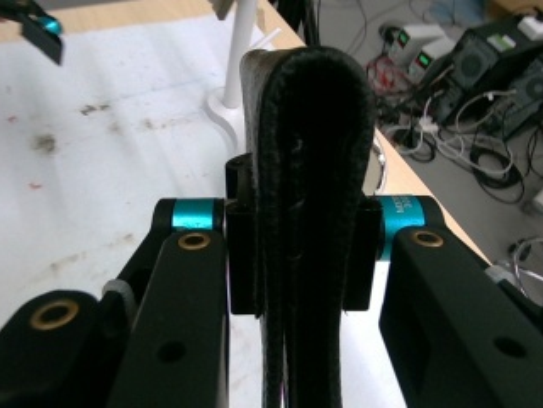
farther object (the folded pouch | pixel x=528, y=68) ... pixel x=528, y=68
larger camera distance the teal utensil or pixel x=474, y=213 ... Teal utensil not visible
